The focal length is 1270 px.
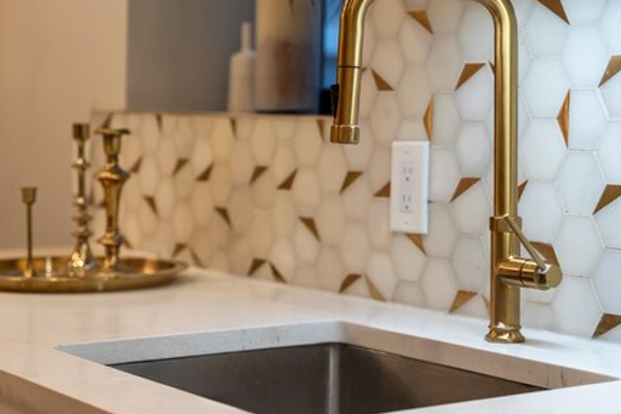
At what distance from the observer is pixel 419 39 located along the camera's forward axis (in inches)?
67.3

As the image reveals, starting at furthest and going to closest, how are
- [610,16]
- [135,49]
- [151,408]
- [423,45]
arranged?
[135,49] > [423,45] > [610,16] > [151,408]

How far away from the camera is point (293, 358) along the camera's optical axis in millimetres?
1599

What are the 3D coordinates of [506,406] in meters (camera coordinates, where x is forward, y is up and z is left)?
(1.13, -0.18, -0.17)

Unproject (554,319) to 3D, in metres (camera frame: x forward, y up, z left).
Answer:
(1.53, -0.14, -0.29)

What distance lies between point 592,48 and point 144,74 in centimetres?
108

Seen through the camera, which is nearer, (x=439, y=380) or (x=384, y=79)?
(x=439, y=380)

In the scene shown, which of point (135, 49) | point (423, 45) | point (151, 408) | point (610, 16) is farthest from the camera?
point (135, 49)

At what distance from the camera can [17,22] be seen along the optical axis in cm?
274

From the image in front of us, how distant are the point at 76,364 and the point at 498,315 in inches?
19.2

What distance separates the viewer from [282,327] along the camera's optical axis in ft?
5.18

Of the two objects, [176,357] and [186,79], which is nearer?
[176,357]

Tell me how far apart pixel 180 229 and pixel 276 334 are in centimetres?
68

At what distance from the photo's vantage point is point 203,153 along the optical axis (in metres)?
2.15

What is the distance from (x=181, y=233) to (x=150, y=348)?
2.46ft

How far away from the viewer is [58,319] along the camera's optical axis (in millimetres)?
1595

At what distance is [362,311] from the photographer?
1.71 m

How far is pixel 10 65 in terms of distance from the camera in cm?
279

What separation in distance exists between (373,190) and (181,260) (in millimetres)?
507

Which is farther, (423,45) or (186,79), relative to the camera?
(186,79)

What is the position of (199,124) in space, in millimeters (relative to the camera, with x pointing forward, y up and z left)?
(2161, 141, 190)

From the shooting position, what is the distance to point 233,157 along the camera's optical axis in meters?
2.08

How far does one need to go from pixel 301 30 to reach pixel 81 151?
0.43m
